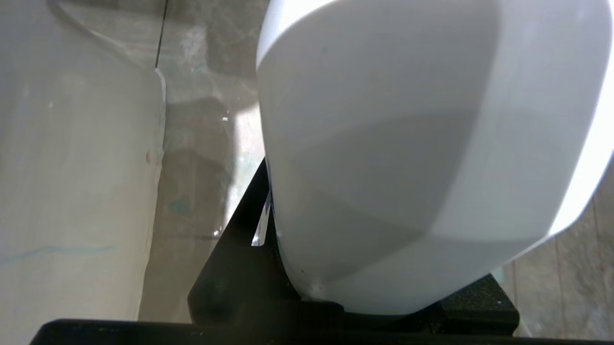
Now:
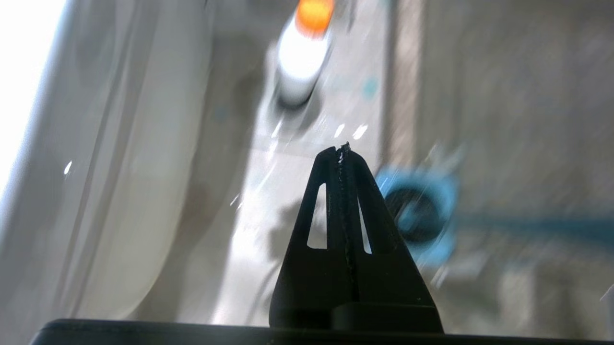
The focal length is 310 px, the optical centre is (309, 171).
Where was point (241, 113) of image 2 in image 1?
[205, 202]
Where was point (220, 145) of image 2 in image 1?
[180, 247]
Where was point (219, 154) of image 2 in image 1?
[179, 258]
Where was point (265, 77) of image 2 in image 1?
[233, 155]
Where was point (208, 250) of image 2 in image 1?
out of view
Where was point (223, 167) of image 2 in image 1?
[185, 276]
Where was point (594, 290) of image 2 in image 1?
out of view
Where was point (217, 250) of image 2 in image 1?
out of view
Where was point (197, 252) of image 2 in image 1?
out of view
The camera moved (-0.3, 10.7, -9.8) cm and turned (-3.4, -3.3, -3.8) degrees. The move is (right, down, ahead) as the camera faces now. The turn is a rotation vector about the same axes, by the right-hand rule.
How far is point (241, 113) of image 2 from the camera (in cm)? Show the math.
Same point in image 1: (205, 202)
Lens distortion: small
With the camera's turn undone = (205, 202) rotated by (3.4, 3.3, 3.8) degrees = (224, 177)
Shift in y = 177 − 113 = 64 px
Pixels from centre = 177 − 171 = 6 px
Depth = (focal length × move down − pixels from centre × move ahead) / shift = (310 × 10.7 − 6 × (-9.8)) / 64 = (3317 − (-58.8)) / 64 = 3375.8 / 64 = 52.7 cm
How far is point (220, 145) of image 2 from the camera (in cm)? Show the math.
Same point in image 1: (180, 247)
Lens distortion: small
With the camera's turn undone = (180, 247) rotated by (3.4, 3.3, 3.8) degrees = (198, 219)
Shift in y = 219 − 145 = 74 px
Pixels from centre = 219 − 171 = 48 px
Depth = (focal length × move down − pixels from centre × move ahead) / shift = (310 × 10.7 − 48 × (-9.8)) / 74 = (3317 − (-470.4)) / 74 = 3787.4 / 74 = 51.2 cm
